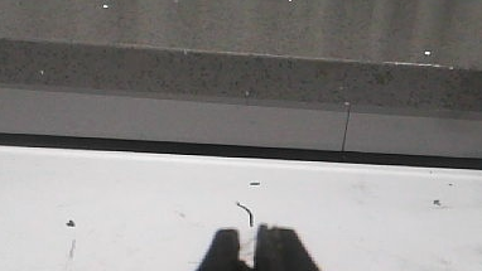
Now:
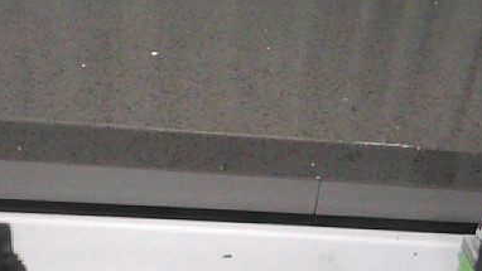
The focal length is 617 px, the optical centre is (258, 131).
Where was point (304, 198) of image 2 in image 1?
[331, 133]
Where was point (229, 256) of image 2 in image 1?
[256, 184]
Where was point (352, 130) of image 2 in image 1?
[381, 55]
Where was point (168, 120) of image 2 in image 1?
[192, 44]
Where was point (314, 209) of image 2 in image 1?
[342, 146]
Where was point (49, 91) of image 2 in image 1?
[71, 22]
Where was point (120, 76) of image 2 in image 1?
[142, 14]
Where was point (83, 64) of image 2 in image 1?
[105, 6]
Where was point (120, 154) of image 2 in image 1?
[143, 78]
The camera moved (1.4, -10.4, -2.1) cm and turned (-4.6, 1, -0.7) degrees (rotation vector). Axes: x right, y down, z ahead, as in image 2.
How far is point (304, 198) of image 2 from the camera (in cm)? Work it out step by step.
In image 1: (331, 133)
Lens distortion: small
Corrected for the turn = (331, 133) rotated by (4.6, -1, 0.7) degrees = (321, 84)
Disparity in y = 84 - 198 = -114 px
Pixels from centre = 84 - 131 = -47 px
Depth = (focal length * move down - pixels from centre * move ahead) / disparity = (617 * (-10.4) - (-47) * (-2.1)) / (-114) = (-6416.8 - 98.7) / (-114) = -6515.5 / (-114) = 57.2 cm
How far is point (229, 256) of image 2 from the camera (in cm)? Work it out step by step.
In image 1: (256, 184)
Lens distortion: small
Corrected for the turn = (256, 184) rotated by (4.6, -1, 0.7) degrees = (245, 134)
Disparity in y = 134 - 256 = -122 px
Pixels from centre = 134 - 131 = 3 px
Depth = (focal length * move down - pixels from centre * move ahead) / disparity = (617 * (-10.4) - 3 * (-2.1)) / (-122) = (-6416.8 - (-6.3)) / (-122) = -6410.5 / (-122) = 52.5 cm
